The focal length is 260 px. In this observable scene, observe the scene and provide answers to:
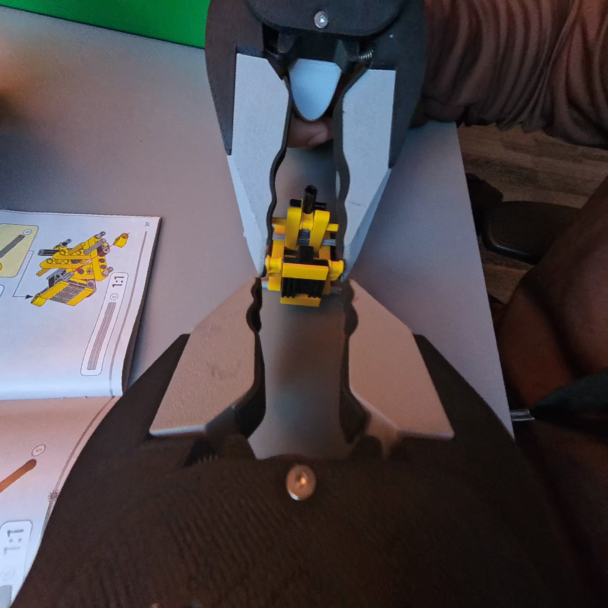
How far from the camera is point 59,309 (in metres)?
0.150

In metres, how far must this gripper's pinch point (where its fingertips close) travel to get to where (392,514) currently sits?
0.120

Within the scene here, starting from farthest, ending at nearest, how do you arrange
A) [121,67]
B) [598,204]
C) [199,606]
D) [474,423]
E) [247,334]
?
[121,67]
[598,204]
[247,334]
[474,423]
[199,606]

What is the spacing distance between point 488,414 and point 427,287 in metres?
0.134

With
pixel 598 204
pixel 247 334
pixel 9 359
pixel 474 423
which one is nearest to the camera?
pixel 474 423

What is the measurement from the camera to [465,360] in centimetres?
16.9

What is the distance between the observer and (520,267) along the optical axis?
110.0cm

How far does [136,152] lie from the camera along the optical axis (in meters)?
0.202

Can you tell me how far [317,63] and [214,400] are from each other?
0.161 m

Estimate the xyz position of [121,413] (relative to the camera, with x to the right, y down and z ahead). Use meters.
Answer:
(-0.047, 0.028, 0.066)

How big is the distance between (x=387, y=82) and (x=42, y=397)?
0.768 ft

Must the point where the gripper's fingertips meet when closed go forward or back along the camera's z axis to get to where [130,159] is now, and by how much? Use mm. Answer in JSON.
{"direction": "forward", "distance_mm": 46}

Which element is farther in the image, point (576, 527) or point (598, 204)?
point (598, 204)

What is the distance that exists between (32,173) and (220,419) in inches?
9.68

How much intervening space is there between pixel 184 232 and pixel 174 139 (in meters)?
0.093

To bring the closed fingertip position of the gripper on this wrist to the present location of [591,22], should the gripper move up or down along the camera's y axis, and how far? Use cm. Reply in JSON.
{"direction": "up", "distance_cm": 20.4}

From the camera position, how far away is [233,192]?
0.199 meters

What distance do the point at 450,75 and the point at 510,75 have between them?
0.061 metres

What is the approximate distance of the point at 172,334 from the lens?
15.5 centimetres

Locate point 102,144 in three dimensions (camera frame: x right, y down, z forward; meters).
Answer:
(-0.158, -0.125, 0.201)

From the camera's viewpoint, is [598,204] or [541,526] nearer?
[541,526]

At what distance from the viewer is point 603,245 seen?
0.176m

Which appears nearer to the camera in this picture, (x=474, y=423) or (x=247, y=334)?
(x=474, y=423)

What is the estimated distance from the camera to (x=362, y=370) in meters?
0.078

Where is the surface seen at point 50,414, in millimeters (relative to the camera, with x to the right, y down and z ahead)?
(-126, 55, 126)

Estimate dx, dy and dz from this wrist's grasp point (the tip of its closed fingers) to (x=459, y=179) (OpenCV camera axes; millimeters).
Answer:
(140, -97, 78)

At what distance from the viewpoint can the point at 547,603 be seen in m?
0.037
